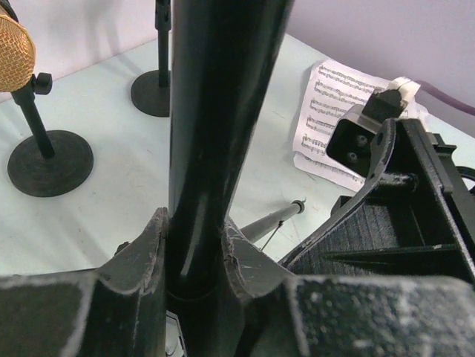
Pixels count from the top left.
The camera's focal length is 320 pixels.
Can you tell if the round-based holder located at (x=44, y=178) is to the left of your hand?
yes

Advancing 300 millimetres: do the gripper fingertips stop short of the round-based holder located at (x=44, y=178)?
no

